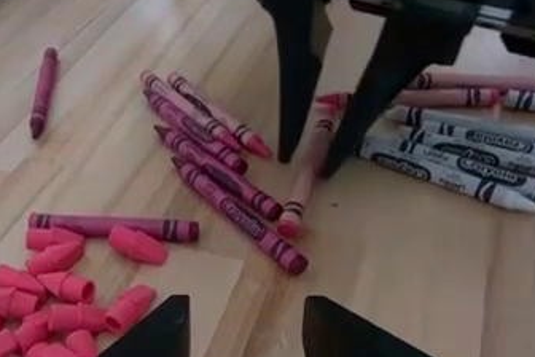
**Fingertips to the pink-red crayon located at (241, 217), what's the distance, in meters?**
0.119 meters.

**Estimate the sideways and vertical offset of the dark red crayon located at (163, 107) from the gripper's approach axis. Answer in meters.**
0.034 meters to the left / 0.022 meters up.

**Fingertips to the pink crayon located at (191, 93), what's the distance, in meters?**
0.209 meters.

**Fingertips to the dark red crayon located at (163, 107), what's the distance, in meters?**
0.203 meters.

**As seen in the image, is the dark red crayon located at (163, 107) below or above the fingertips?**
Above.

